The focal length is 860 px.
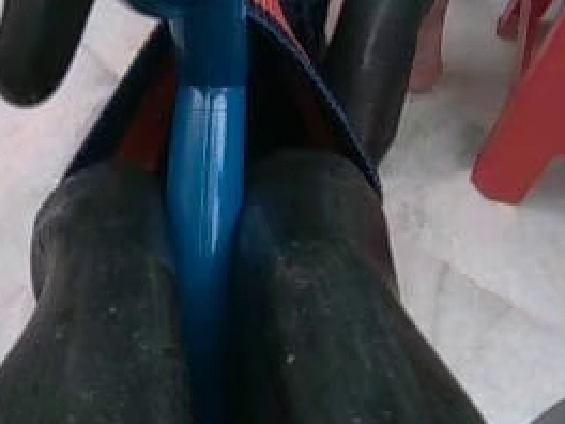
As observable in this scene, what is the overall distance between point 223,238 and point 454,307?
3.054 ft

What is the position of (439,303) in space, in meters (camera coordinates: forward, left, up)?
(0.990, -0.166, -0.099)

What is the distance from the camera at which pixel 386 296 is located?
0.233 ft

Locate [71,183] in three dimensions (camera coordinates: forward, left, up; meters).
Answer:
(0.087, 0.022, 0.003)

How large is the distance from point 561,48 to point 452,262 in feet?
0.845

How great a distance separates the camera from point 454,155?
3.652 feet

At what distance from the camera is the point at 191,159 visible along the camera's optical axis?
3.30 inches

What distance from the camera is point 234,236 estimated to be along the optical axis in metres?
0.084

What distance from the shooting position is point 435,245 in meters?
1.033

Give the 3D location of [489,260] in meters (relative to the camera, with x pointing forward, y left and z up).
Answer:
(1.030, -0.226, -0.054)

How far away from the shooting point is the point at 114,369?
0.199 feet

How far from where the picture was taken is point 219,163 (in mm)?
84

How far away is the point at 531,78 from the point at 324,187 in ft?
3.017

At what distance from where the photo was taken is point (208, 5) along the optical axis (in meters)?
0.077

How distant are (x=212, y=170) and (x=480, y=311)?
940 mm

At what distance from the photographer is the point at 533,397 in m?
0.943
